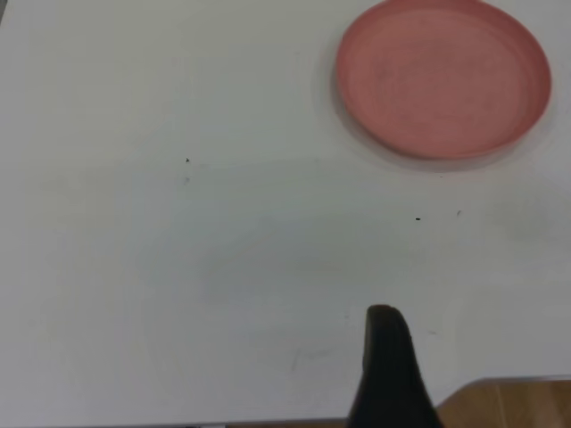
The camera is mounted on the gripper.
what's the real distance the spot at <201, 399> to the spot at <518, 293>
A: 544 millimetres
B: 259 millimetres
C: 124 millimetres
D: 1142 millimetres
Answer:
B
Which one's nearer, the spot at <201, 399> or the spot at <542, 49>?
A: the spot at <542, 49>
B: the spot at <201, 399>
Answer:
B
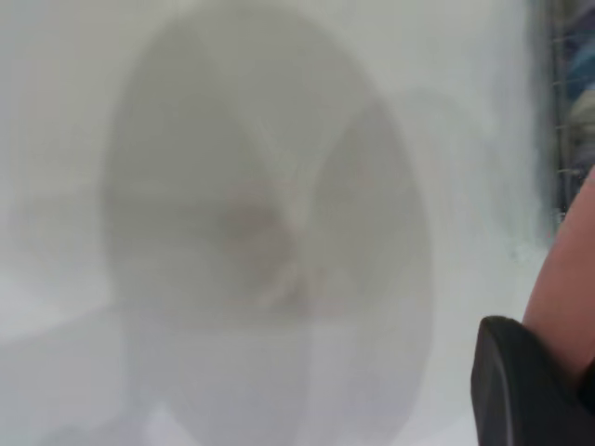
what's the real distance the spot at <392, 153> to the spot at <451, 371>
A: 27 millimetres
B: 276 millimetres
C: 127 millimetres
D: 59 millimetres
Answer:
C
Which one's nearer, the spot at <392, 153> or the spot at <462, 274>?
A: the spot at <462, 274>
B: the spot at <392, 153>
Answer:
B
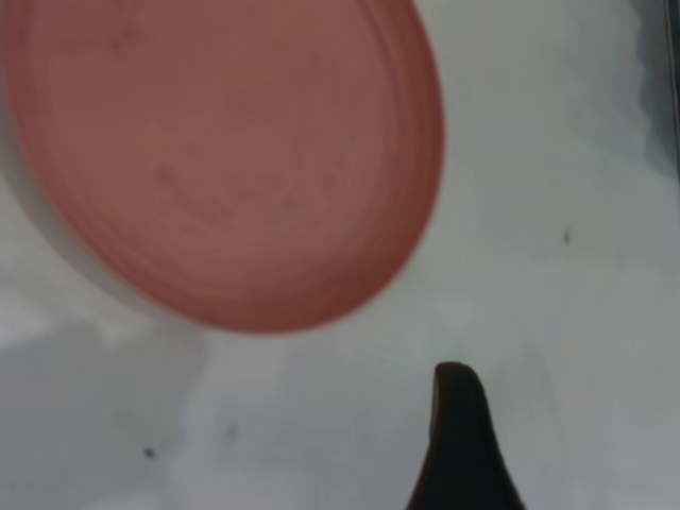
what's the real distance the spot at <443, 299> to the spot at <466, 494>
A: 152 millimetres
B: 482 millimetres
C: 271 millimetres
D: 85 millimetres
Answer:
C
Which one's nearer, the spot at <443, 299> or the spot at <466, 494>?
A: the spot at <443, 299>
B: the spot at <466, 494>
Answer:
B
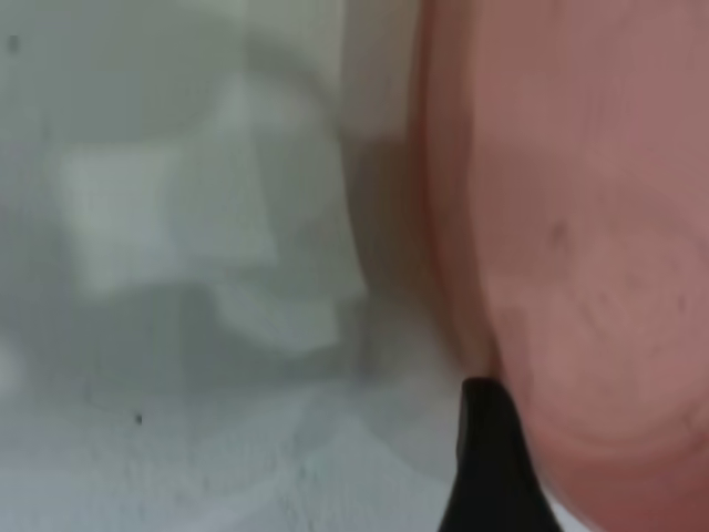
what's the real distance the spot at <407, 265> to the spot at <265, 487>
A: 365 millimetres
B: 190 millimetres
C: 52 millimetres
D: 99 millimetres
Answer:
C
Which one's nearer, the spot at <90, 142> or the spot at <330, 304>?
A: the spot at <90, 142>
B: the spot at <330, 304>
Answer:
A
